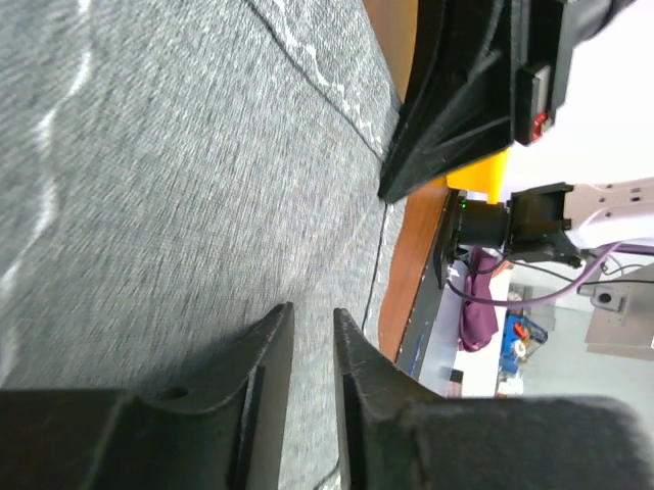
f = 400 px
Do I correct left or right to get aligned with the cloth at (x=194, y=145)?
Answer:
left
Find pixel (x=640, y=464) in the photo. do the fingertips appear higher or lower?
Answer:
higher
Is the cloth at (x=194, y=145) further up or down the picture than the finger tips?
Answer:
up
